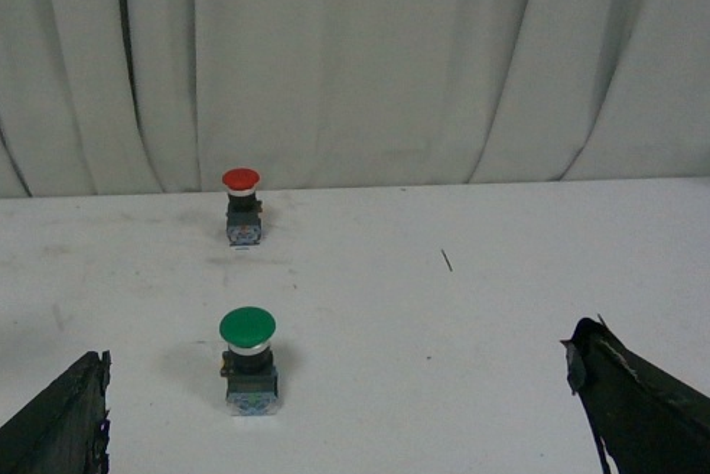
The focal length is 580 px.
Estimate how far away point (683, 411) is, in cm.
7.7
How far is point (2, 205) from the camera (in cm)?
69.9
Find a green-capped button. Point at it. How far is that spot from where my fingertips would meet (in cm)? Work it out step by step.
Where the fingertips would meet: at (317, 354), depth ~ 10.0 cm
Green-capped button: at (247, 327), depth ~ 38.5 cm
Forward = object depth - fingertip depth = 38.5 - 10.0 = 28.5 cm
Right of the fingertips ~ -2.4 cm
Down from the fingertips ~ 4.6 cm
Straight-line distance = sqrt(forward**2 + right**2 + down**2) = sqrt(28.5**2 + (-2.4)**2 + 4.6**2) = 29.0 cm
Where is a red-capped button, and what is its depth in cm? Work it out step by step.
Position in the image: (240, 178)
Opposite edges: (222, 179), (259, 179)
Span in the image = 259 - 222 = 37 px
Real span ~ 3.6 cm
Depth = focal length * real span / span in the image = 580 * 3.6 / 37 = 56.4 cm
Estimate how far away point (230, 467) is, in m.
0.383
